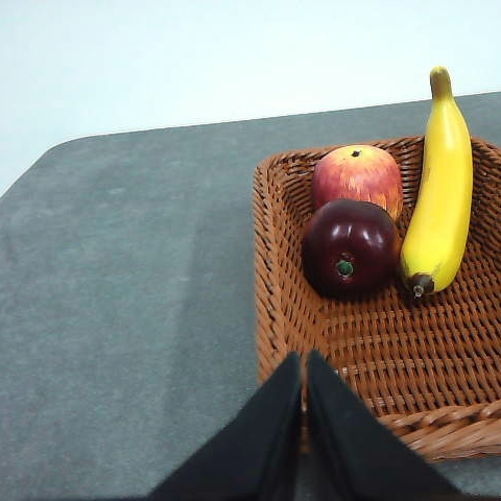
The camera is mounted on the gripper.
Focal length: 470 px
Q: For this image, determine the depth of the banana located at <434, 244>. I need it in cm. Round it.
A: 30
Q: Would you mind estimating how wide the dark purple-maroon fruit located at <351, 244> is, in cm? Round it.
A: 6
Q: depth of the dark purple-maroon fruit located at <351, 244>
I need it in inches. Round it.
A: 11
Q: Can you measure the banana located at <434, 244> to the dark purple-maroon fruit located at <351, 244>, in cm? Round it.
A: 5
